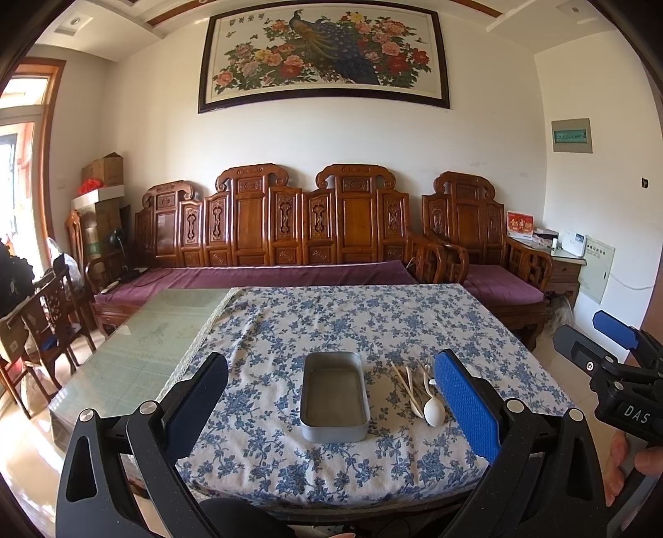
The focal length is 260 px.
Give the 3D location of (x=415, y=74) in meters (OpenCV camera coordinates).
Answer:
(0.595, -1.464, 1.283)

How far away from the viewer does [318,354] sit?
0.560 meters

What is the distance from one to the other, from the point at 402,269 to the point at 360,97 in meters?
1.199

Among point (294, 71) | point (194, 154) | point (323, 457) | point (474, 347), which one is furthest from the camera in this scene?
point (194, 154)

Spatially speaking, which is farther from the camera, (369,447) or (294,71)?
(294,71)

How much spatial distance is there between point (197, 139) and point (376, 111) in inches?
50.76

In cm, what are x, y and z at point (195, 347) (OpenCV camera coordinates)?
(-38.9, 18.7, 64.0)

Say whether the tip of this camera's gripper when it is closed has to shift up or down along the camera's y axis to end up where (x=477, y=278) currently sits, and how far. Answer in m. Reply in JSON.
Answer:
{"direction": "up", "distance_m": 0.052}

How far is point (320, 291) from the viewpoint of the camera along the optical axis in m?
0.985

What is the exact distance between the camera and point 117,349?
576 mm

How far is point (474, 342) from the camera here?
2.129 ft

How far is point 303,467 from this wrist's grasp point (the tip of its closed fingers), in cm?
35.1

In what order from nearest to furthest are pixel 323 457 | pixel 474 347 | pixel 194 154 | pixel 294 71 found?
1. pixel 323 457
2. pixel 474 347
3. pixel 294 71
4. pixel 194 154

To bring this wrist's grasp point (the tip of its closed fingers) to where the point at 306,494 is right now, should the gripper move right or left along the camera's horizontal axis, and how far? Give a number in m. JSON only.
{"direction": "left", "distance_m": 0.038}

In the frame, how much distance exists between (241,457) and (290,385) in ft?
0.690

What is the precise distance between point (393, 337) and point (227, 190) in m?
1.478

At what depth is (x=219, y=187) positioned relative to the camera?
157.0 centimetres

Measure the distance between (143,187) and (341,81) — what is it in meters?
1.711

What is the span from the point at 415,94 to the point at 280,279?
1553 millimetres

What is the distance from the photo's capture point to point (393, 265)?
5.165 ft

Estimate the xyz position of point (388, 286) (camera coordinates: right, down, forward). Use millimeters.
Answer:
(236, 18, 1027)

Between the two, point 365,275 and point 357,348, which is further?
point 365,275

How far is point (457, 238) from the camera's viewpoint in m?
1.620

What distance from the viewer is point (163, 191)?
61.26 inches

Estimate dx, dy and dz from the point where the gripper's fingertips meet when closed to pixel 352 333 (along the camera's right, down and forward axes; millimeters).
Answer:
(61, 114, 592)

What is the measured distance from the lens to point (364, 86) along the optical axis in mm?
1344

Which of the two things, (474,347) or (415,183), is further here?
(415,183)
